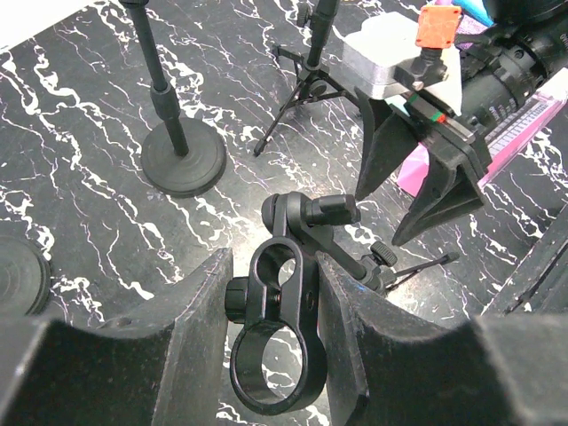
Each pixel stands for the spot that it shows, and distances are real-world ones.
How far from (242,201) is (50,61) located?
0.341 meters

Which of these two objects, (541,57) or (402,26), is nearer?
(402,26)

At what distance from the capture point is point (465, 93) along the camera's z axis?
236mm

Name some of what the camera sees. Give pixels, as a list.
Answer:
- empty stand clip [282, 327]

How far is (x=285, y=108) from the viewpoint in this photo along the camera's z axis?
1.449 feet

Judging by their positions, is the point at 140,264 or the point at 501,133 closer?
the point at 501,133

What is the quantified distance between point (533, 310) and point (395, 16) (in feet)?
1.429

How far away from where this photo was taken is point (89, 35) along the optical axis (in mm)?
502

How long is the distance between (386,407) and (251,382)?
72 millimetres

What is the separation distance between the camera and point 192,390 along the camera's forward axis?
3.08 inches

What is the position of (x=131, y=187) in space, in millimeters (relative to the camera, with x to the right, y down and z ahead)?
(-186, -36, 443)

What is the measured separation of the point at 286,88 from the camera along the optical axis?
1.665 feet

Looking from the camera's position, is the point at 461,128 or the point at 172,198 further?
the point at 172,198

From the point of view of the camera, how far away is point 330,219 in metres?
0.132

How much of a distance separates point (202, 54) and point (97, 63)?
150 mm

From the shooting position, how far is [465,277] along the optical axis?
45.2cm

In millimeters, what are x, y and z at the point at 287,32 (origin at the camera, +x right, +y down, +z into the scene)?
(15, -285, 537)

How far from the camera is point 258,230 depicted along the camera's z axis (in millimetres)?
443
